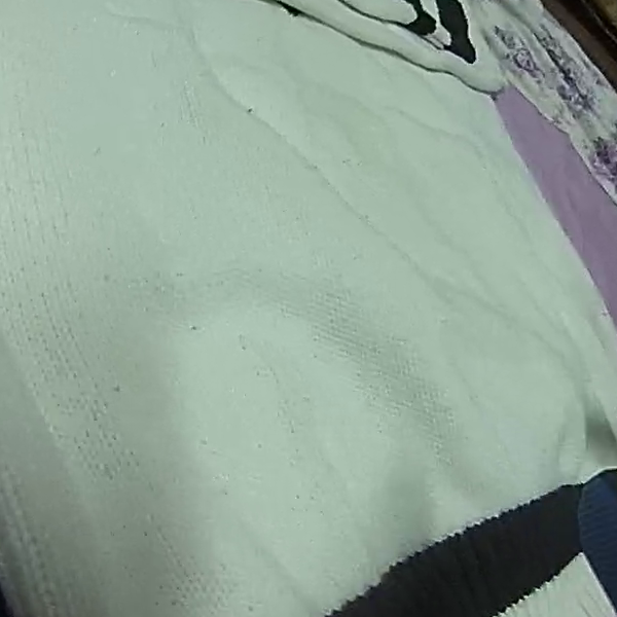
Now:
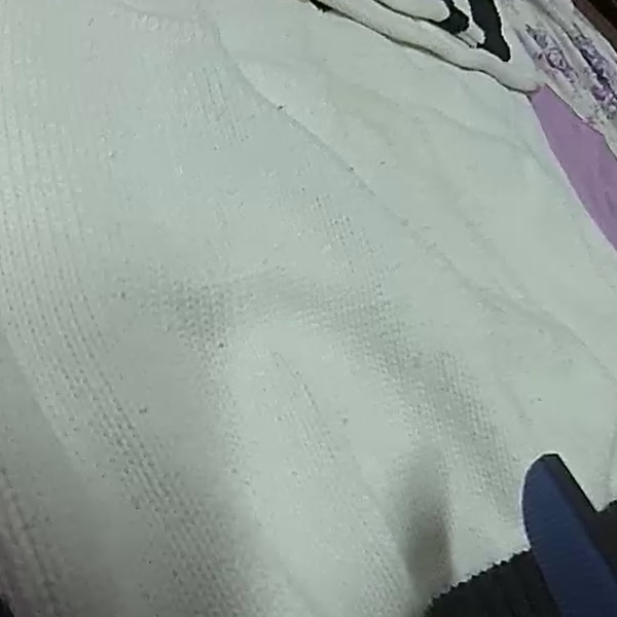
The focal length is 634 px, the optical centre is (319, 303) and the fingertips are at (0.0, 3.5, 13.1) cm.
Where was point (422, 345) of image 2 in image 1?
[379, 330]
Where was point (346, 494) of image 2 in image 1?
[306, 466]
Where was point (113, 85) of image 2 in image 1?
[97, 89]
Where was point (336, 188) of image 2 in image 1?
[302, 185]
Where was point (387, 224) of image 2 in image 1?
[348, 219]
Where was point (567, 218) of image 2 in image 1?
[527, 214]
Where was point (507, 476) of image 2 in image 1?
[459, 454]
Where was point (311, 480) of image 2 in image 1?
[274, 452]
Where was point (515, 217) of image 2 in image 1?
[476, 213]
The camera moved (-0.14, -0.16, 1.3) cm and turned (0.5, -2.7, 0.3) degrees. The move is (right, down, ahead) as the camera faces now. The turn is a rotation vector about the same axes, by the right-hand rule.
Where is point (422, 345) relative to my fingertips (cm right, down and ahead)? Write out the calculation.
Same point in image 1: (379, 330)
Lens distortion: small
With the camera's turn undone = (379, 330) rotated by (-0.5, 2.7, -0.3) degrees = (409, 335)
Shift in x = 409 - 422 = -13 px
Pixels from centre = 409 - 319 = 90 px
Depth = (focal length * move right - pixels from centre * move ahead) / shift = (634 * (-0.14) - 90 * 1.3) / (-13) = (-88.76 - 117) / (-13) = -205.76 / (-13) = 15.8 cm
Right of the camera = (x - centre x) * depth / focal length = (422 - 319) * 15.8 / 634 = 2.6 cm
Down from the camera = (y - centre y) * depth / focal length = (345 - 303) * 15.8 / 634 = 1.0 cm
From the fingertips = (right, down, depth) - fingertips = (2.6, 1.0, 15.8) - (0.0, 3.5, 13.1) = (2.6, -2.5, 2.7) cm
Is that point where the fingertips would close? no
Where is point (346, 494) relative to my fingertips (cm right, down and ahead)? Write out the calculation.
Same point in image 1: (306, 466)
Lens distortion: too large to triangulate
Depth by eye ~ 12.8 cm
Right of the camera ~ 0.6 cm
Down from the camera ~ 4.0 cm
From the fingertips = (right, down, depth) - fingertips = (0.6, 4.0, 12.8) - (0.0, 3.5, 13.1) = (0.6, 0.5, -0.3) cm
Is that point where the fingertips would close? yes
